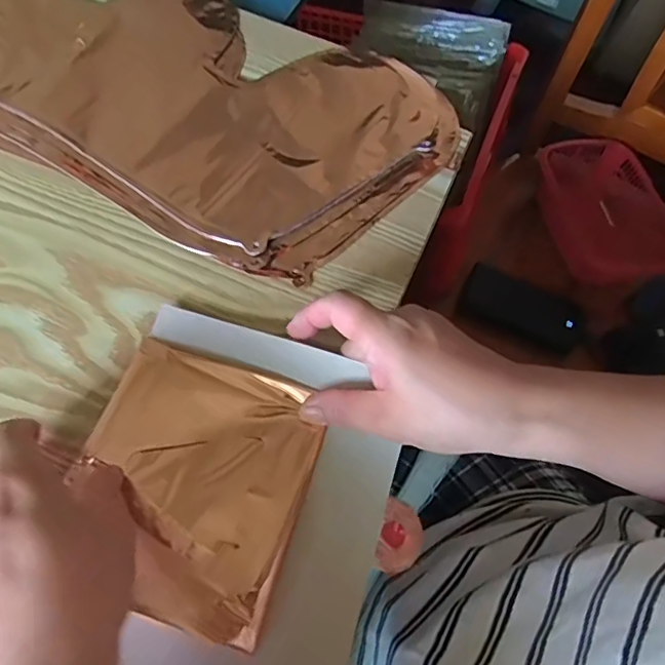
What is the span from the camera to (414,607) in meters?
0.367

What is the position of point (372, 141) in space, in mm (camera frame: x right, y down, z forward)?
(29, -143, 430)

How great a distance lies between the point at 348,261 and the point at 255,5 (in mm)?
326

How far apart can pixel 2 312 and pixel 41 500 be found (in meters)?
0.169

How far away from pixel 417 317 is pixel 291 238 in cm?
12.6

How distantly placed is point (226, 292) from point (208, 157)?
0.358 ft

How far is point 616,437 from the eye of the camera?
0.292 meters

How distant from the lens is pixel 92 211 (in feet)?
1.292

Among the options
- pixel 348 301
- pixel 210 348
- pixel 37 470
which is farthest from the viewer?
pixel 210 348

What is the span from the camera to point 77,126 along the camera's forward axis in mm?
414

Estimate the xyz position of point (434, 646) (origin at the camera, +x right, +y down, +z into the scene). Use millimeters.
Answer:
(59, 180, 332)

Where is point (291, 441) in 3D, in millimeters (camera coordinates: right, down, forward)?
(-23, 61, 324)

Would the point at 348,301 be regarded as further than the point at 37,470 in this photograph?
Yes

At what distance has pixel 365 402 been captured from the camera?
1.021 ft

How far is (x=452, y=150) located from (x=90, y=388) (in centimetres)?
30.5

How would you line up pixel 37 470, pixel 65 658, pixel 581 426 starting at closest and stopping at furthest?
pixel 65 658
pixel 37 470
pixel 581 426

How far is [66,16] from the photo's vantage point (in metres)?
0.460

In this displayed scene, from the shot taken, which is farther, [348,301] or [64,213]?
[64,213]

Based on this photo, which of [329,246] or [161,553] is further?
[329,246]

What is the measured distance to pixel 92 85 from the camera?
432 mm

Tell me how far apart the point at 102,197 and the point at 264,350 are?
16.6cm

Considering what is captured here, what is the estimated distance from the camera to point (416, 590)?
387 millimetres

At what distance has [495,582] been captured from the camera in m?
0.347
